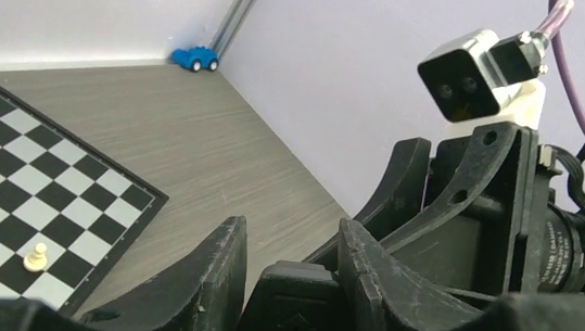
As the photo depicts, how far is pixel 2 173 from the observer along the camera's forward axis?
541mm

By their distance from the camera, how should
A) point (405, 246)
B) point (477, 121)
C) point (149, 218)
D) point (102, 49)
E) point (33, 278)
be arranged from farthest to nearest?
point (102, 49), point (149, 218), point (33, 278), point (477, 121), point (405, 246)

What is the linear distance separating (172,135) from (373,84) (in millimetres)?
371

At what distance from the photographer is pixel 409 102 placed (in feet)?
2.72

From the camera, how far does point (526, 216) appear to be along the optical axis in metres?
0.20

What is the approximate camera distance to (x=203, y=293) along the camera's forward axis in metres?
0.09

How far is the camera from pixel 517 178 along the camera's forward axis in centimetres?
20.0

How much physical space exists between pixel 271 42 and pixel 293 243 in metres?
0.43

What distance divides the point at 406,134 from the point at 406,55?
137 mm

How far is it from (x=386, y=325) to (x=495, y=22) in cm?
76.5

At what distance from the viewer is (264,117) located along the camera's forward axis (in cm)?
100.8

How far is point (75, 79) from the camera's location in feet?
2.46

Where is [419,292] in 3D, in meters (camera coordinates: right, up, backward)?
(0.024, -0.024, -0.087)

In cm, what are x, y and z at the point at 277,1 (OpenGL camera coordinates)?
(-3.0, 32.9, -94.6)

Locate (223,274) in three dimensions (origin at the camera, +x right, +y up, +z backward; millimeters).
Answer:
(-16, -25, -107)

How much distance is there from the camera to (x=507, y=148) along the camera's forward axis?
201mm

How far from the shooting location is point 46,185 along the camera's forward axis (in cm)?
56.0

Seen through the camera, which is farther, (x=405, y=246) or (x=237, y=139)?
(x=237, y=139)

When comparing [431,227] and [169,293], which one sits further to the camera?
[431,227]

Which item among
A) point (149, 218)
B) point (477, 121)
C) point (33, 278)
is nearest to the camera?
point (477, 121)

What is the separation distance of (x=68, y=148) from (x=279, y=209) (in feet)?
1.13

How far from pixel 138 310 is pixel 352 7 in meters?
0.85
